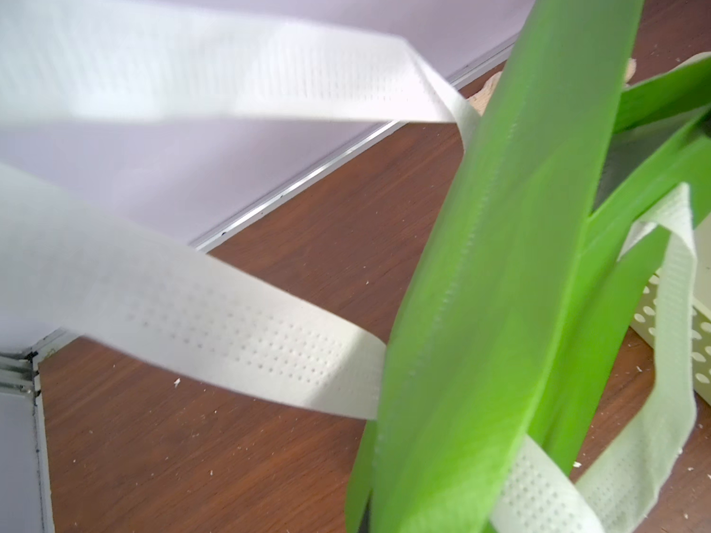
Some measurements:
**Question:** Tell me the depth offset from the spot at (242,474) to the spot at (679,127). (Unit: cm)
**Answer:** -20.8 cm

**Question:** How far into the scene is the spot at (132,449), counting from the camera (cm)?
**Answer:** 35.1 cm

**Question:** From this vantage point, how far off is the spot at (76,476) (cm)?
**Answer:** 35.5 cm

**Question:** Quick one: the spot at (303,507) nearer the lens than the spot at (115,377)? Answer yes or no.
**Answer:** yes

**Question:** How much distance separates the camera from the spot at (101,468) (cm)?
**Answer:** 35.1 cm

